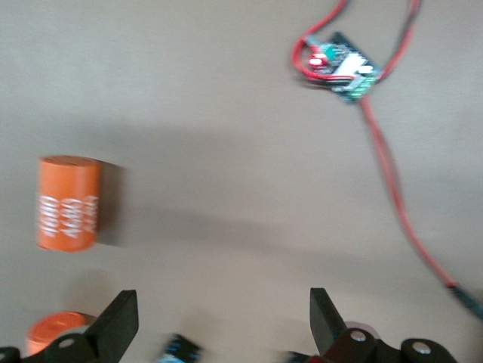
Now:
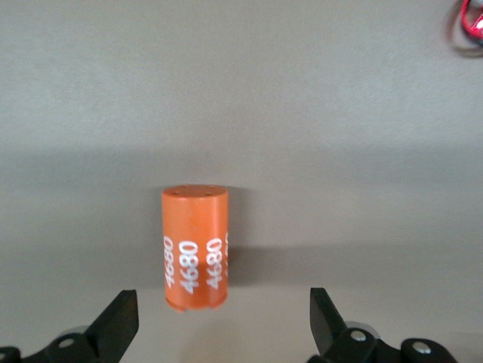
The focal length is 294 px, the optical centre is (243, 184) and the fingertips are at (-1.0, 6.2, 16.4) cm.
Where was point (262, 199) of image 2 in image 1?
[131, 175]
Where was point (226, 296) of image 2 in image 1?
[89, 245]
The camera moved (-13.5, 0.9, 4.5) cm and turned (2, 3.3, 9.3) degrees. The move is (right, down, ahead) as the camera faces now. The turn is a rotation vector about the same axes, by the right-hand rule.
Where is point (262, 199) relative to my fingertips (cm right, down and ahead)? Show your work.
Match in image 1: (131, 175)
Lens distortion: small
With the camera's turn undone = (131, 175) rotated by (-2, -3.3, -9.3) degrees = (112, 205)
Shift in x = 112 - 262 = -150 px
Pixels from centre = 112 - 243 = -131 px
Depth = (focal length × move right - pixels from centre × move ahead) / shift = (294 × (-13.5) - (-131) × 4.5) / (-150) = (-3969 - (-589.5)) / (-150) = -3379.5 / (-150) = 22.5 cm
Right of the camera = (x - centre x) × depth / focal length = (262 - 243) × 22.5 / 294 = 1.5 cm
Down from the camera = (y - centre y) × depth / focal length = (199 - 184) × 22.5 / 294 = 1.1 cm
From the fingertips = (right, down, depth) - fingertips = (1.5, 1.1, 22.5) - (-1.0, 6.2, 16.4) = (2.5, -5.1, 6.1) cm
Between the fingers? no
